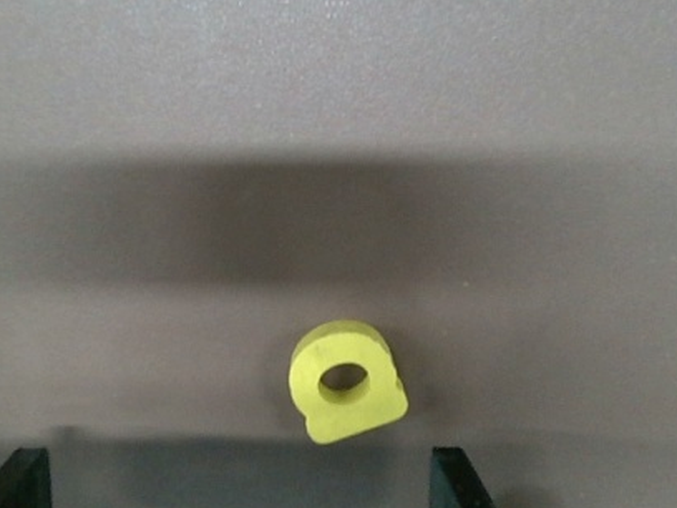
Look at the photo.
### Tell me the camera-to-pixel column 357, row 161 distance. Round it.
About 14 cm.

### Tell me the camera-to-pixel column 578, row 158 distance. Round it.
About 15 cm.

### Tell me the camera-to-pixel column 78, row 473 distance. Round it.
About 16 cm.

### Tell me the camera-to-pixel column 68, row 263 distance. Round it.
About 15 cm.

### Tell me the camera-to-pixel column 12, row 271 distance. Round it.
About 14 cm.

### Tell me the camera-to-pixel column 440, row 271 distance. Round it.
About 15 cm.

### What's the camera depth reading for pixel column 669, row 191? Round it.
About 15 cm.

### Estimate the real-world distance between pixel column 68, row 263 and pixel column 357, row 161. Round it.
About 7 cm.

